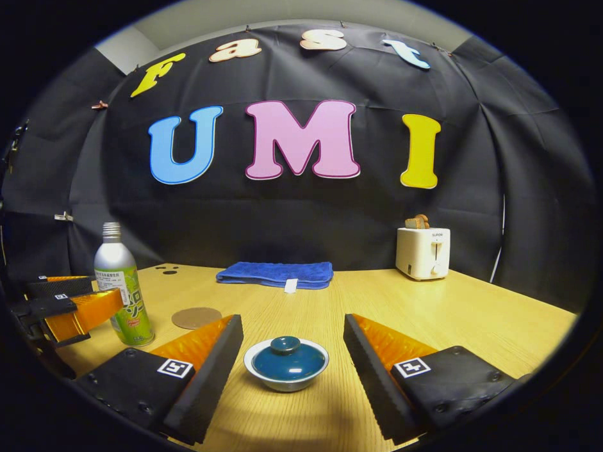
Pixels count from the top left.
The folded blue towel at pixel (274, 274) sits 0.643 m from the camera.
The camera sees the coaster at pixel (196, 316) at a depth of 0.323 m.
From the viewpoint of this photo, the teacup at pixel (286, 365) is 0.129 m away.
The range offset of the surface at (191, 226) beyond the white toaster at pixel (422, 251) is 0.192 m.
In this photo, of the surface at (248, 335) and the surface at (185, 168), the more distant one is the surface at (185, 168).
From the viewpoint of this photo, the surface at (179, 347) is 0.082 m away.
